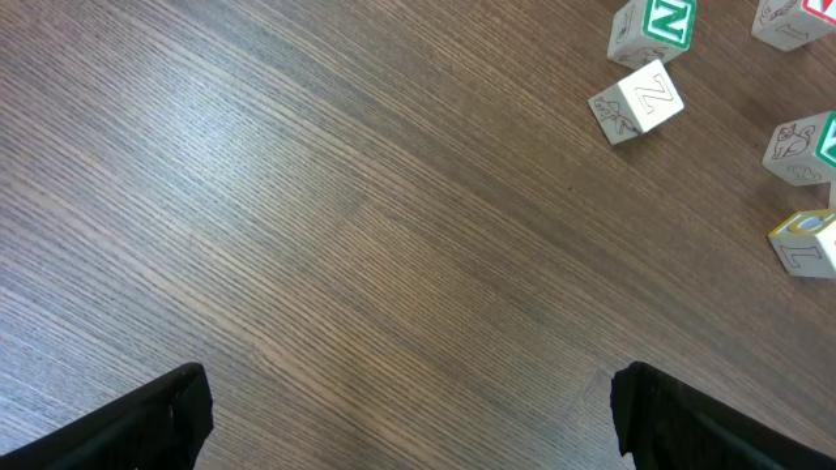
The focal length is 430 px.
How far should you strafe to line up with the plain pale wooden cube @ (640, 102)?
right: 11.8 cm
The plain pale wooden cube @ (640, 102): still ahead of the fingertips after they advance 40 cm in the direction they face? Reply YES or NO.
NO
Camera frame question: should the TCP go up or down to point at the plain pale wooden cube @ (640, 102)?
up
